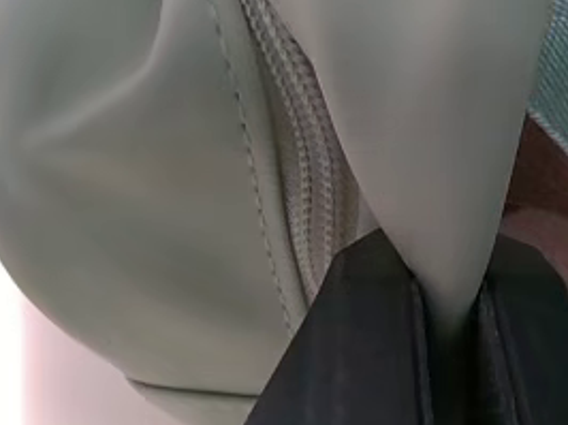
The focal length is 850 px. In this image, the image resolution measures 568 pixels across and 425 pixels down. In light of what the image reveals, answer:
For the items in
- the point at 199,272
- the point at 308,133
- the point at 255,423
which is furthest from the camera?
the point at 199,272

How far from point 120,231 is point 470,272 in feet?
0.186

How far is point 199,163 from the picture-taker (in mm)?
104

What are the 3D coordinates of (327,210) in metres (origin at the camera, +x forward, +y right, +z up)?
(0.100, 0.005, 0.000)

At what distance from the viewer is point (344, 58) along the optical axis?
0.082m

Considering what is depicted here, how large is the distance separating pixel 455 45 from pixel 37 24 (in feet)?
0.212

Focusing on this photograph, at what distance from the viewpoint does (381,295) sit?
0.248 ft

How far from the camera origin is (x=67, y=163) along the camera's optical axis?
11.3 centimetres

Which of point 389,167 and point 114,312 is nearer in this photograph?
point 389,167

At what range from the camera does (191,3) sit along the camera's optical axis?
96 mm

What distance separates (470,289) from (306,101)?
2.8 cm

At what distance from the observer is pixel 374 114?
0.080m

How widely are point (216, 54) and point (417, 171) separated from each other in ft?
0.099

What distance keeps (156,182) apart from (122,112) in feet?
0.033

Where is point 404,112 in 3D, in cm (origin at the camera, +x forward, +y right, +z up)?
(7.7, 1.1, 0.9)

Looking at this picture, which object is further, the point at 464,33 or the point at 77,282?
the point at 77,282

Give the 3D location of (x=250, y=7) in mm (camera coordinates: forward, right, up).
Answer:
(93, -4, 23)

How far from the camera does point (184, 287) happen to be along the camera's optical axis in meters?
0.122

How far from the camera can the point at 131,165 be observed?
0.109 m

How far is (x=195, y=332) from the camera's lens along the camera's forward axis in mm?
129

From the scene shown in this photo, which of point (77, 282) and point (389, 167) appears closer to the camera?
point (389, 167)

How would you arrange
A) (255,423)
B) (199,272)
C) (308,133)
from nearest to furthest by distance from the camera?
(255,423) < (308,133) < (199,272)
